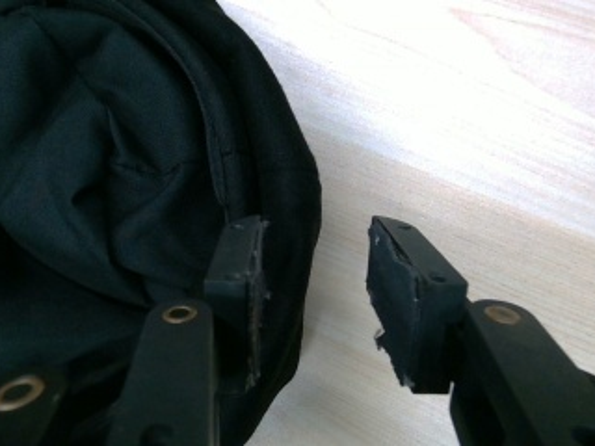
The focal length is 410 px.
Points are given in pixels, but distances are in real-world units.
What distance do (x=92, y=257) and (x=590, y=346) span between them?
7.56 inches

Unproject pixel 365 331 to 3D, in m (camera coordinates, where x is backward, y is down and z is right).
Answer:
(-0.175, 0.047, 0.029)

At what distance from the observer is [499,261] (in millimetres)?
171

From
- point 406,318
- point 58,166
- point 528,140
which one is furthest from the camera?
point 528,140

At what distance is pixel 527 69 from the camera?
0.172m

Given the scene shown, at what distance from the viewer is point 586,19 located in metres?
0.170

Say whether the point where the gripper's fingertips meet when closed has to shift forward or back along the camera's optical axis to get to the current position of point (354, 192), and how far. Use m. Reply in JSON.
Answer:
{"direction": "forward", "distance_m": 0.066}

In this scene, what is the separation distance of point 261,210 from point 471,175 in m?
0.095

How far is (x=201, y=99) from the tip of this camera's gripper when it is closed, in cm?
5.9

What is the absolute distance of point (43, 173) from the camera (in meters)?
0.130

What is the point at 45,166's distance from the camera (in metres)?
0.131

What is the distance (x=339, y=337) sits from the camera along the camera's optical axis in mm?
177

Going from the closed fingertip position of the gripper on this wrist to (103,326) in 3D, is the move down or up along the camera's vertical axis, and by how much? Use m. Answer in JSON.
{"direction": "down", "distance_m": 0.031}

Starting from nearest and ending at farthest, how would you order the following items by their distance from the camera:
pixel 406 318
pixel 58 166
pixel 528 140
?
pixel 406 318
pixel 58 166
pixel 528 140

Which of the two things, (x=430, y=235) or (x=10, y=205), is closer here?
(x=10, y=205)

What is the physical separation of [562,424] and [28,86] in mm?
168

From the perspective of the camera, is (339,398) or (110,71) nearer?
(110,71)

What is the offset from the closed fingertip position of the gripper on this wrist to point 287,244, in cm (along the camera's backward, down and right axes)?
(-1.0, 0.0, -0.7)

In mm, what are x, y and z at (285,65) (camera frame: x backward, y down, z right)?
(-184, -72, -6)

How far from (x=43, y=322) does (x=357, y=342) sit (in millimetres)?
123

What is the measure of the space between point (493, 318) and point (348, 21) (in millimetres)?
155

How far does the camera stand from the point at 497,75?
6.82 inches

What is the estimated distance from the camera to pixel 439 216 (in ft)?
0.570

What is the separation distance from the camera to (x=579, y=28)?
0.559 feet

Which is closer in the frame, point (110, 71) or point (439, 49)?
point (110, 71)

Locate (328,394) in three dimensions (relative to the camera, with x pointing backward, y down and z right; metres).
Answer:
(-0.176, 0.075, 0.013)

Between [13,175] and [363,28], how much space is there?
0.152m
